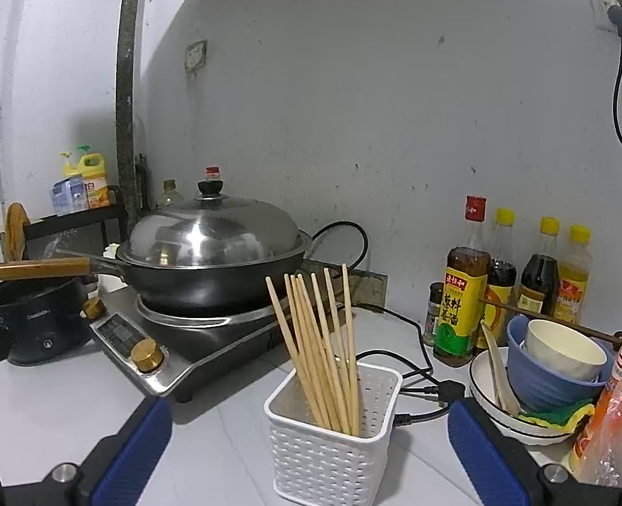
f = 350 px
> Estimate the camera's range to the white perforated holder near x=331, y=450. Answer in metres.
0.237
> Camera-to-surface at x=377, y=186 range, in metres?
0.665
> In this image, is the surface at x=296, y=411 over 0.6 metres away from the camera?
nope
